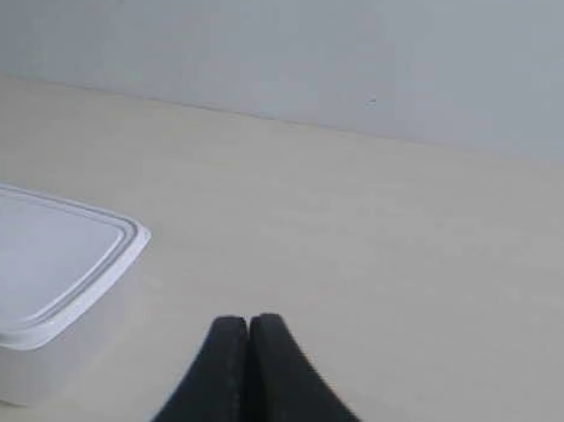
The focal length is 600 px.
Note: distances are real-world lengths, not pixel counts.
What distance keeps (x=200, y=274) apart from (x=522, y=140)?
414mm

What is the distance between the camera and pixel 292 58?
2.326 ft

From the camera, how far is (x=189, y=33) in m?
0.730

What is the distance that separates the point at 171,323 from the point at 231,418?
0.345m

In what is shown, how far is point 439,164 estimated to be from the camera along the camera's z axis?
0.673 metres

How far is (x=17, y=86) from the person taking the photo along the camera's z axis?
2.653 ft

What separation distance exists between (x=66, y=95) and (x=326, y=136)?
36.0cm

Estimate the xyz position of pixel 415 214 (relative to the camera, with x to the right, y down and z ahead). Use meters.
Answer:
(0.124, 0.003, 0.571)

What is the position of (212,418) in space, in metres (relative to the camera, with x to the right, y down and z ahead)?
(-0.009, 0.028, 0.080)

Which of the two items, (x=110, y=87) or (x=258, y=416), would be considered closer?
(x=258, y=416)

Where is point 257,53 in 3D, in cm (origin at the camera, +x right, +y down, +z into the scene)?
(-2.9, -19.0, 71.9)

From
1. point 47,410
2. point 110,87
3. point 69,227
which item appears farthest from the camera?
point 110,87

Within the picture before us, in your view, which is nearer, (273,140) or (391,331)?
(391,331)

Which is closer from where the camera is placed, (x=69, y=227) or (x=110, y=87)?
(x=69, y=227)

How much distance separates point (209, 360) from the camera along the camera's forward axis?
0.316 feet

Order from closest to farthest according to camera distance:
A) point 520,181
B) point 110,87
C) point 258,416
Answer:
point 258,416
point 520,181
point 110,87

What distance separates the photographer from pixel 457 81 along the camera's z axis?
670mm

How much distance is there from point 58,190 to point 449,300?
36.7 centimetres

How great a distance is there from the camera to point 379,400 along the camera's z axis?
0.369 meters

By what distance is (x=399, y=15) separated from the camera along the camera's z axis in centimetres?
65.1

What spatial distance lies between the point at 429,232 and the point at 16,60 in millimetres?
624

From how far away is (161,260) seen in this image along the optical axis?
478mm

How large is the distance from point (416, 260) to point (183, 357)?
8.51 inches
